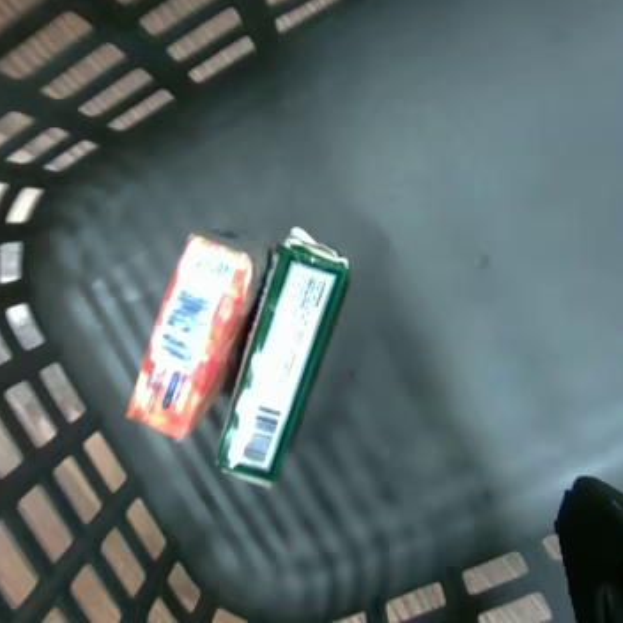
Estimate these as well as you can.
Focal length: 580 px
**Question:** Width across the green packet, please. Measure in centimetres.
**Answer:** 2.8 cm

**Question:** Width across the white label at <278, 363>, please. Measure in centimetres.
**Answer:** 1.9 cm

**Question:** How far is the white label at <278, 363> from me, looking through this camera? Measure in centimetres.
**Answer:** 21.7 cm

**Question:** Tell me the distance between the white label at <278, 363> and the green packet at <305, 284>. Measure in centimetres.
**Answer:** 3.2 cm

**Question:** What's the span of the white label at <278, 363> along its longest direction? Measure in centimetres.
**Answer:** 8.0 cm

